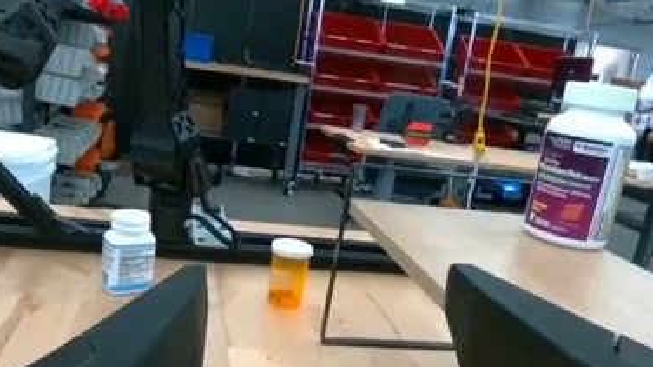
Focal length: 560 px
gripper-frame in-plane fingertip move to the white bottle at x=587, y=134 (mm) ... right by 229 and down by 54
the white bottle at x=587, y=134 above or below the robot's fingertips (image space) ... above
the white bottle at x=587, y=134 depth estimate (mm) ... 425
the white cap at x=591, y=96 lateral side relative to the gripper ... right
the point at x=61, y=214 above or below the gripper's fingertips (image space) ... above
